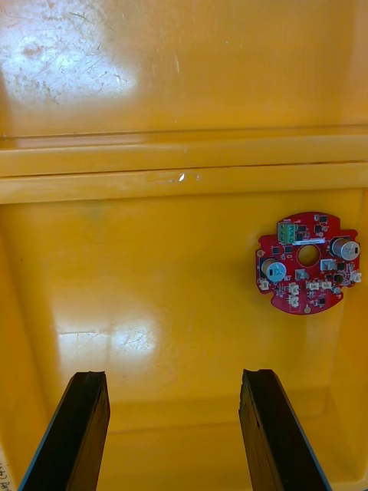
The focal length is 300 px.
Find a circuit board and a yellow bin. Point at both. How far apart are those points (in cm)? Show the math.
Circuit board: at (283, 265), depth ≈ 24.0 cm
Yellow bin: at (137, 185), depth ≈ 17.5 cm
Difference across the image ≈ 12.0 cm
Depth difference = 24.0 - 17.5 = 6.5 cm
Straight-line distance = sqrt(difference across the image^2 + depth difference^2) = sqrt(12.0^2 + 6.5^2) = 13.6 cm
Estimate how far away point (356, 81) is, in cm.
22.0
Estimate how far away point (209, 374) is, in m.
0.307
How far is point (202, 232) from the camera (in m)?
0.253
